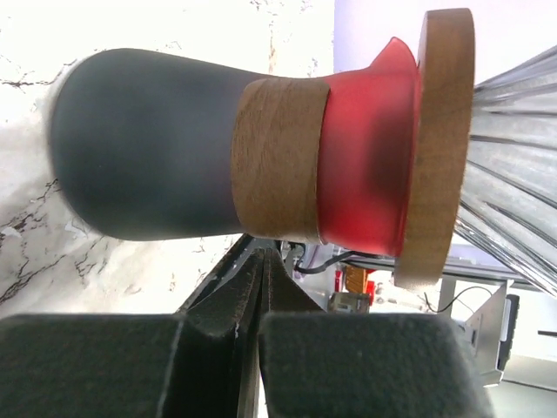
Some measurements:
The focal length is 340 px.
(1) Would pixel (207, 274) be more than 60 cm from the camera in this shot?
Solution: No
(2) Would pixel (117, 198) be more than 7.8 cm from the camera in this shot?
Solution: Yes
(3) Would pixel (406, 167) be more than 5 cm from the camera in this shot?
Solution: Yes
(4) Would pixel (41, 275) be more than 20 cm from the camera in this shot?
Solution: No
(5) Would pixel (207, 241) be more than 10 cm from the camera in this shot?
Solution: Yes
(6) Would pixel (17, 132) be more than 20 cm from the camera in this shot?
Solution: No
